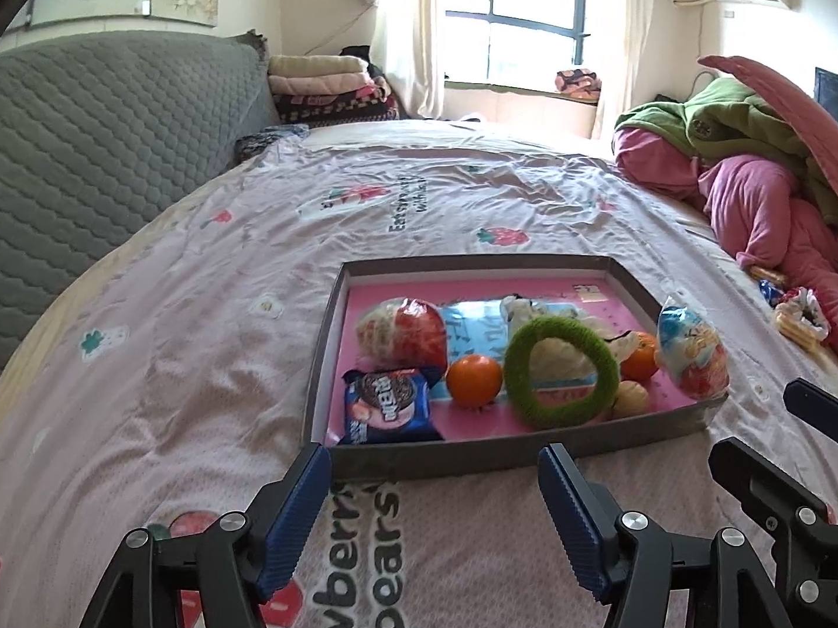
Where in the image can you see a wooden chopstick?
No wooden chopstick in view.
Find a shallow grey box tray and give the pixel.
[491, 460]
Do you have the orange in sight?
Yes.
